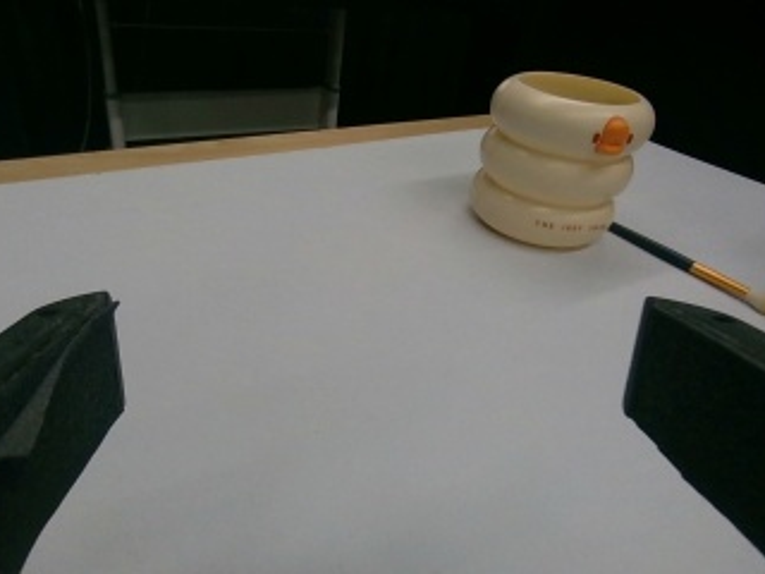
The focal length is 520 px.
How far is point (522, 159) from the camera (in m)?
0.339
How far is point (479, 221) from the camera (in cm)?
39.2
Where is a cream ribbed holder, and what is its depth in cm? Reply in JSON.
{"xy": [567, 132], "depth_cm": 31.3}
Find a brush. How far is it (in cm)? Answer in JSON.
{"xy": [763, 302], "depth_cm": 31.7}
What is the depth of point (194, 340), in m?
0.253
